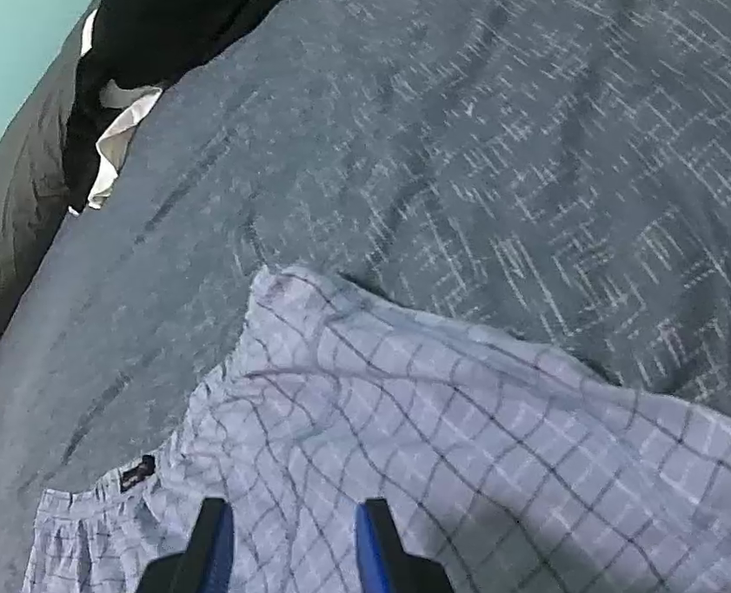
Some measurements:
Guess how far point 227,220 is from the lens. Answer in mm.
Around 356 mm.
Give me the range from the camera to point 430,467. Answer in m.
Somewhere near 0.159 m.
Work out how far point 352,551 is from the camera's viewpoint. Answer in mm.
I'd say 163 mm.
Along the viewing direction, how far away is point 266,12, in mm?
565 mm or so.
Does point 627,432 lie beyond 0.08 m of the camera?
Yep.
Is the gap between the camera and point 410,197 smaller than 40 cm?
Yep.
